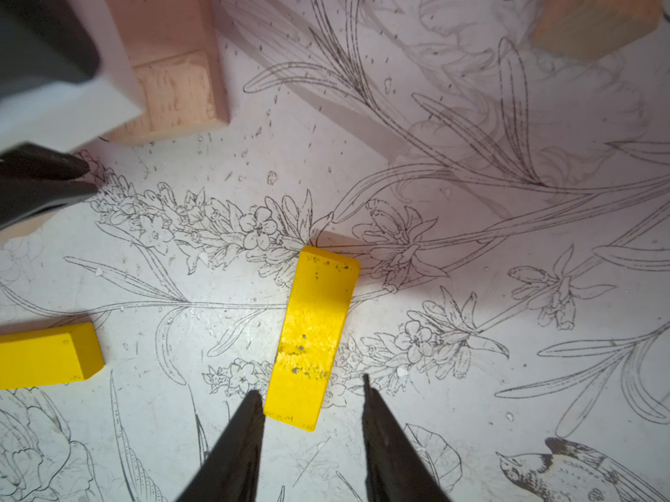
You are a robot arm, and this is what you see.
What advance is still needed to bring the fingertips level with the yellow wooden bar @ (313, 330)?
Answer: Looks like 4.8 centimetres.
